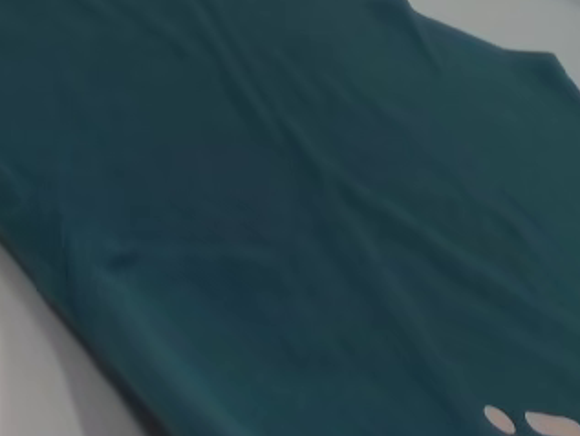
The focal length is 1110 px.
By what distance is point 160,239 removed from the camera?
387 millimetres

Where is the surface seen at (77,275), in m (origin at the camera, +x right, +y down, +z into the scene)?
(-0.064, 0.018, 0.344)

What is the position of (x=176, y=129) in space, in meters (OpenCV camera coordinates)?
(-0.047, -0.037, 0.472)

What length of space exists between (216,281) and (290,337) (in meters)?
0.033

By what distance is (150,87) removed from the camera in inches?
19.54

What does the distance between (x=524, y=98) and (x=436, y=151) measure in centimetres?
20.6

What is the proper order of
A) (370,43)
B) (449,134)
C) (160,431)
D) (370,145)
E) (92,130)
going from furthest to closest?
1. (370,43)
2. (449,134)
3. (370,145)
4. (92,130)
5. (160,431)

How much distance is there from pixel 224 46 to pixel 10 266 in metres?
0.268

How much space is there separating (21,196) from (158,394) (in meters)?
0.096

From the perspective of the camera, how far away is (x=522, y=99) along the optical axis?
30.75 inches

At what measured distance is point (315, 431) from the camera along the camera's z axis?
330 millimetres

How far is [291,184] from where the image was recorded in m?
0.478

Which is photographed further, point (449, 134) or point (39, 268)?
point (449, 134)

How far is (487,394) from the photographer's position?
399 mm

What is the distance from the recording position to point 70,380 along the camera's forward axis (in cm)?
30.6

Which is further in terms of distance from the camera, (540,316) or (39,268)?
(540,316)

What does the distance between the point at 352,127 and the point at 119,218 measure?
0.213 metres

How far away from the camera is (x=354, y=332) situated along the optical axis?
39.3 centimetres

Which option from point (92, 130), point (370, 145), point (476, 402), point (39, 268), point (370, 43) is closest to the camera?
point (39, 268)

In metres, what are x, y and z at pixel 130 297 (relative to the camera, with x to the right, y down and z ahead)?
(-0.049, 0.025, 0.347)

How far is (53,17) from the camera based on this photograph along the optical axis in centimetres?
50.9

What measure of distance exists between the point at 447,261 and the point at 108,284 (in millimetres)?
186

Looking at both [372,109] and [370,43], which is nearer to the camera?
[372,109]
